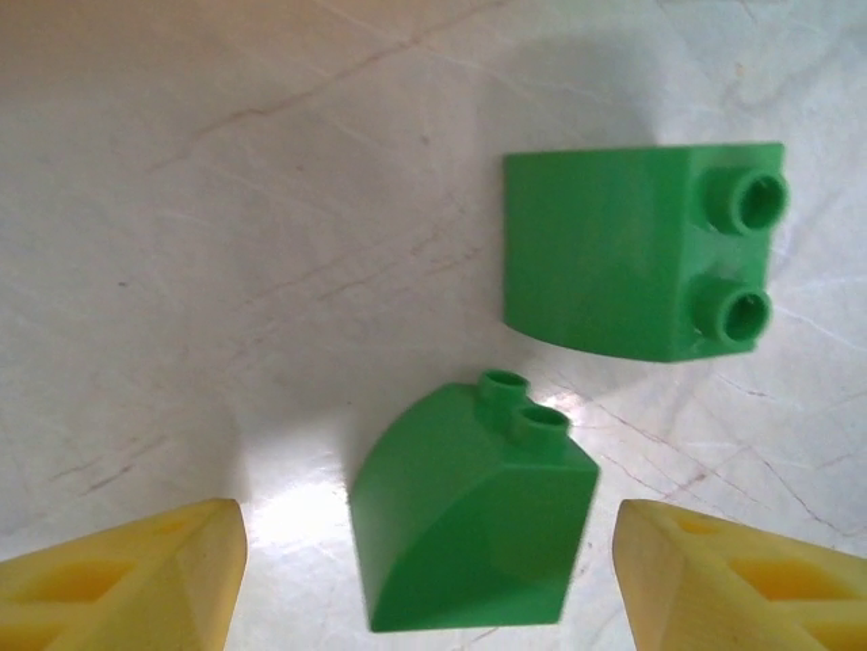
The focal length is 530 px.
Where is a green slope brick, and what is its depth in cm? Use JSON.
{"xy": [474, 521], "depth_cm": 7.7}
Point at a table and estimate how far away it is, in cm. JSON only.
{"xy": [205, 204], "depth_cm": 8.5}
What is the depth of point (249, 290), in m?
0.091
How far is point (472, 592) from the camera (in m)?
0.079
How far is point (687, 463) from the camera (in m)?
0.124
